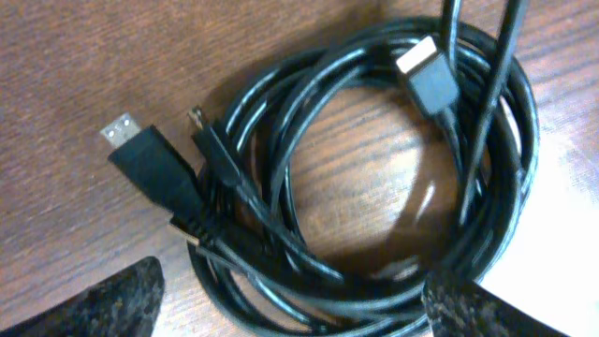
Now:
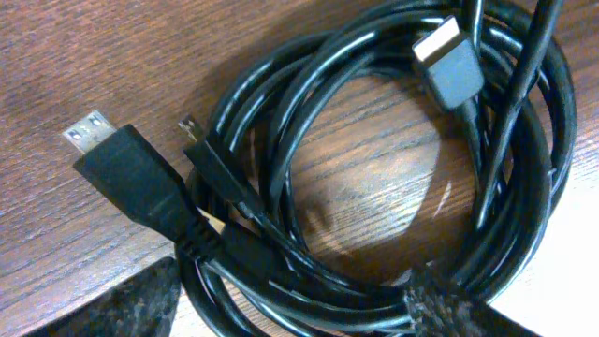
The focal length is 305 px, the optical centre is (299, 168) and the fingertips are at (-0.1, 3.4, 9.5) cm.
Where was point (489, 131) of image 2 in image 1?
[466, 136]
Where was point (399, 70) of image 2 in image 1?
[387, 81]
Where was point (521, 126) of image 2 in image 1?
[494, 132]
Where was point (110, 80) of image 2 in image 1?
[142, 94]
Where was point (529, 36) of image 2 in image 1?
[495, 55]
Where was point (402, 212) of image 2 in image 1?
[399, 207]
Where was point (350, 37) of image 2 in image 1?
[343, 53]
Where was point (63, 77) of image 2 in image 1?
[103, 91]
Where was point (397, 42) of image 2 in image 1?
[383, 57]
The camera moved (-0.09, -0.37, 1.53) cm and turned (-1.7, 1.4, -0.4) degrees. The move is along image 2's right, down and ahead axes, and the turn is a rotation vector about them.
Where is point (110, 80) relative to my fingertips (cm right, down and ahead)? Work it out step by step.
Same point in image 1: (142, 94)
Lens distortion: small
With the camera's turn undone = (142, 94) rotated by (1.7, -1.4, 0.4) degrees = (132, 82)
Shift in x = 132 - 110 = 22 px
Pixels from centre = 132 - 299 = -167 px
Depth = (focal length * move right - pixels from centre * move ahead) / shift = (305 * (-0.09) - (-167) * 1.53) / 22 = (-27.45 - (-255.51)) / 22 = 228.06 / 22 = 10.4 cm
Right of the camera = (x - centre x) * depth / focal length = (110 - 299) * 10.4 / 305 = -6.4 cm
Down from the camera = (y - centre y) * depth / focal length = (80 - 168) * 10.4 / 305 = -3.0 cm
From the fingertips = (right, down, depth) - fingertips = (-6.4, -3.0, 10.4) - (-0.1, 3.4, 9.5) = (-6.3, -6.4, 0.9) cm
Would closing now pinch that exact spot? no
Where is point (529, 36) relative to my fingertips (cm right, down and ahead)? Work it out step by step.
Same point in image 1: (495, 55)
Lens distortion: small
With the camera's turn undone = (495, 55) rotated by (1.7, -1.4, 0.4) degrees = (488, 48)
Shift in x = 488 - 529 = -41 px
Pixels from centre = 488 - 299 = 189 px
Depth = (focal length * move right - pixels from centre * move ahead) / shift = (305 * (-0.09) - 189 * 1.53) / (-41) = (-27.45 - 289.17) / (-41) = -316.62 / (-41) = 7.7 cm
Right of the camera = (x - centre x) * depth / focal length = (529 - 299) * 7.7 / 305 = 5.8 cm
Down from the camera = (y - centre y) * depth / focal length = (36 - 168) * 7.7 / 305 = -3.3 cm
From the fingertips = (right, down, depth) - fingertips = (5.8, -3.3, 7.7) - (-0.1, 3.4, 9.5) = (5.9, -6.7, -1.8) cm
Would closing now pinch that exact spot? no
